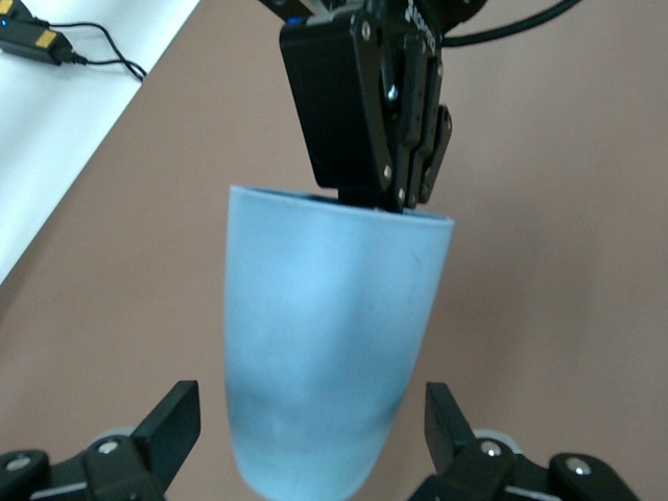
**Any cup in view?**
Yes.

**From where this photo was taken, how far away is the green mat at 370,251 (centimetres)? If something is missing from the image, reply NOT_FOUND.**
NOT_FOUND

**Tell me the distance from the viewpoint to pixel 389,220. Measure in centimetres.**
~12.6 cm.

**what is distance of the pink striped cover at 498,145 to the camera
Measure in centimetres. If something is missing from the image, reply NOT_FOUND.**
NOT_FOUND

